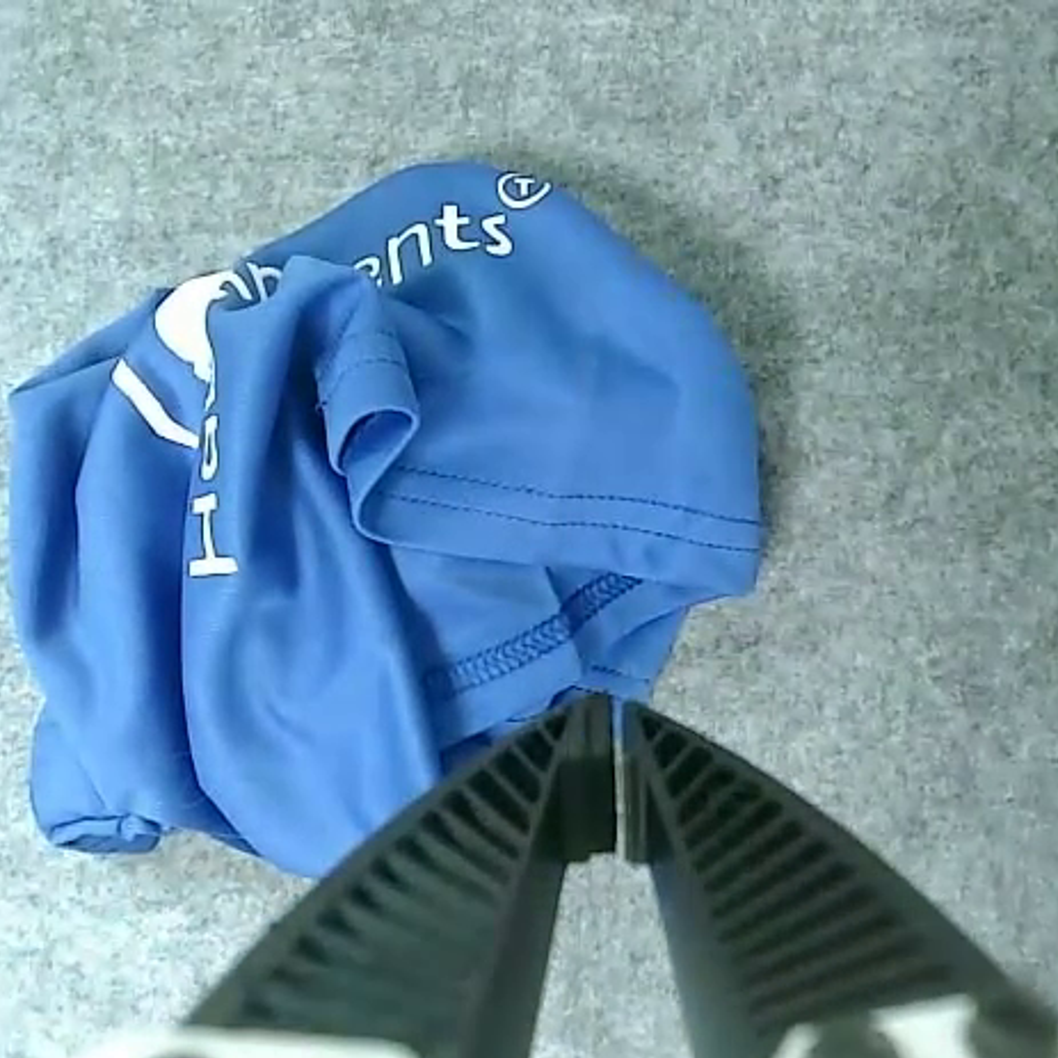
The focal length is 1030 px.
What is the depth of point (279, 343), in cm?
20.1
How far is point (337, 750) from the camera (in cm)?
23.6
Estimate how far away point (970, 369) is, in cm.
26.1
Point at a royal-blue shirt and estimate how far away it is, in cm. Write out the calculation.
Location: (378, 481)
Endpoints: (41, 690), (714, 327)
Size in the image = sqrt((714 - 41)^2 + (690 - 327)^2) = 765 px
True size: about 17.9 cm
Depth = focal length * true size / size in the image = 1030 * 17.9 / 765 = 24.1 cm
